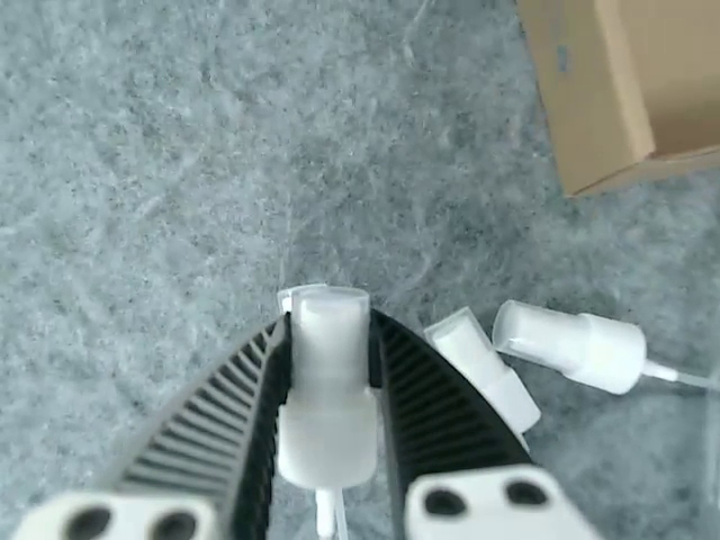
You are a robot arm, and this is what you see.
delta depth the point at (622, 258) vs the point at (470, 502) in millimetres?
~105 mm
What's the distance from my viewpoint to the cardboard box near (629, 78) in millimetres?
~129 mm
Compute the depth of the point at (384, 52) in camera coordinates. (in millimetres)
~193 mm
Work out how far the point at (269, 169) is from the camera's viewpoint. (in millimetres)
~191 mm
